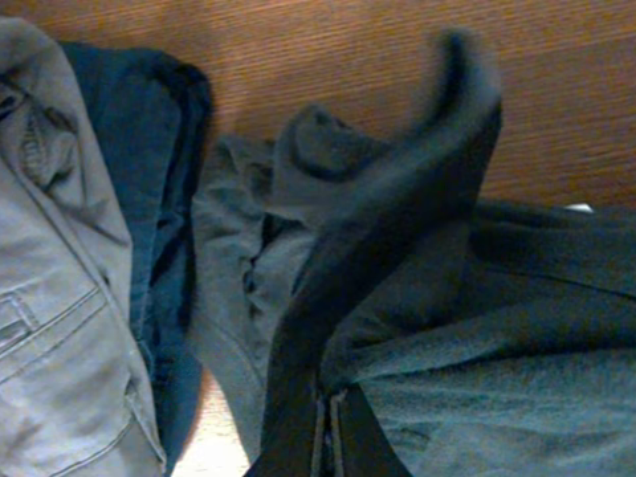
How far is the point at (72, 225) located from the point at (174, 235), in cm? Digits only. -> 5.6
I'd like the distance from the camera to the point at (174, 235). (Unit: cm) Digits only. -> 24.1
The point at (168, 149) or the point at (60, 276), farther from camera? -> point at (168, 149)
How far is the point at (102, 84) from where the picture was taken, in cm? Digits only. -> 20.7
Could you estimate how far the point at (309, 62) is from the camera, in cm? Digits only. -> 23.8
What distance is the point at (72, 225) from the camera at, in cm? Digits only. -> 19.4
